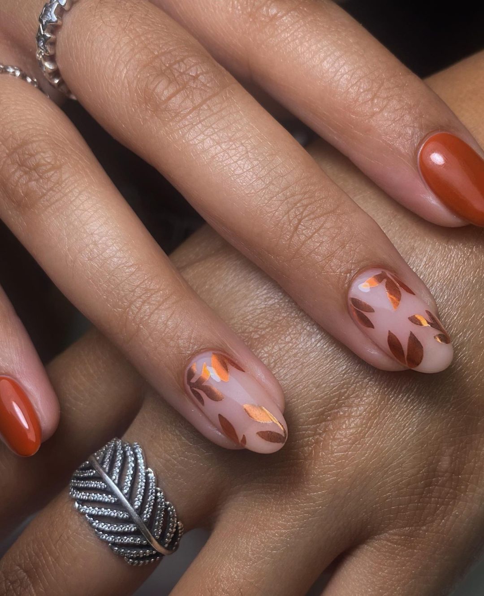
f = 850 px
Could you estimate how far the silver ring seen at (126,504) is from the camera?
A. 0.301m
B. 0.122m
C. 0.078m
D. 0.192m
B
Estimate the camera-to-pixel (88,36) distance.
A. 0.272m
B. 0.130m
B
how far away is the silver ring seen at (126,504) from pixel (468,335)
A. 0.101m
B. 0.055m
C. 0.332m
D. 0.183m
B
